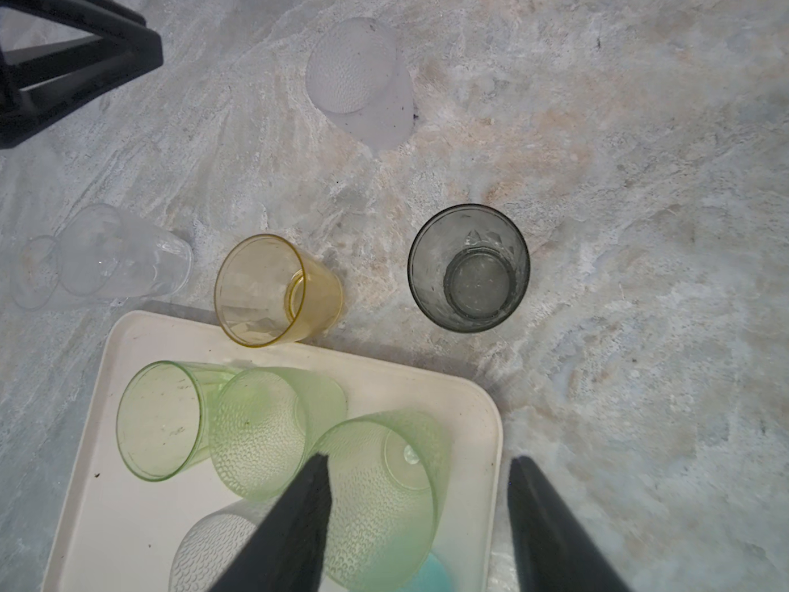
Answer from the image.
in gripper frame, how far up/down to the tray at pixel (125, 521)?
0.267 m down
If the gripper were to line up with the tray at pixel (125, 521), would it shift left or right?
Left
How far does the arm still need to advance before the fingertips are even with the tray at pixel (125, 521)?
~0.149 m
